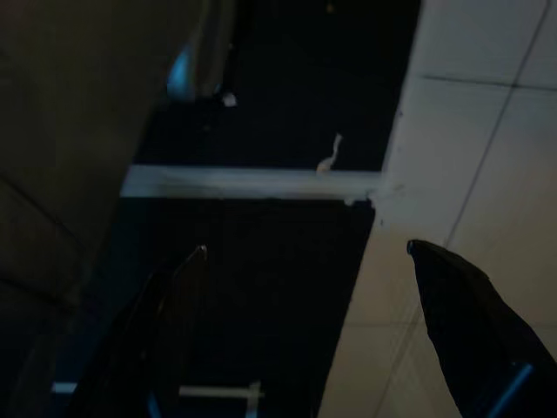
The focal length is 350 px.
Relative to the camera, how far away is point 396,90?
0.51 metres

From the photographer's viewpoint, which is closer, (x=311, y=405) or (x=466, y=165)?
(x=466, y=165)

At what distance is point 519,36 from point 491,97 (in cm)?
9.0

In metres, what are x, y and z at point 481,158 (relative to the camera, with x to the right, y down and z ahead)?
(0.348, -0.081, 0.609)

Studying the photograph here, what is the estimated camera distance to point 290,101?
0.51m

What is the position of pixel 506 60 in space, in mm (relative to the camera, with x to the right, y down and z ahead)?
(350, -223, 547)

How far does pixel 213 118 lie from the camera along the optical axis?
0.49 metres

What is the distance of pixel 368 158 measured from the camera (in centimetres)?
55.5

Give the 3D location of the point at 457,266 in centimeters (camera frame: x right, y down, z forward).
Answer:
(4.5, 1.5, 8.9)

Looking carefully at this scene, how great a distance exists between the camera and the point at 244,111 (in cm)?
50.2

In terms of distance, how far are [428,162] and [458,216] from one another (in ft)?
0.43

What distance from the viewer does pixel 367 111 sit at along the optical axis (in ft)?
1.73

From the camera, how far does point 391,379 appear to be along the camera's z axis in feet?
2.78

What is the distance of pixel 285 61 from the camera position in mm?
481

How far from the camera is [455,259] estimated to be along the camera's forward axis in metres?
0.09

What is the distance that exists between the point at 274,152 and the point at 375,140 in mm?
157

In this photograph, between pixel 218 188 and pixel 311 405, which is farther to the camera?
pixel 311 405

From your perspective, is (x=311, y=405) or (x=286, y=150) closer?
(x=286, y=150)

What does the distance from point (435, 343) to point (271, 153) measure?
46.1cm

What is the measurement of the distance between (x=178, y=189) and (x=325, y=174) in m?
0.23

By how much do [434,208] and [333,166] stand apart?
22.7cm
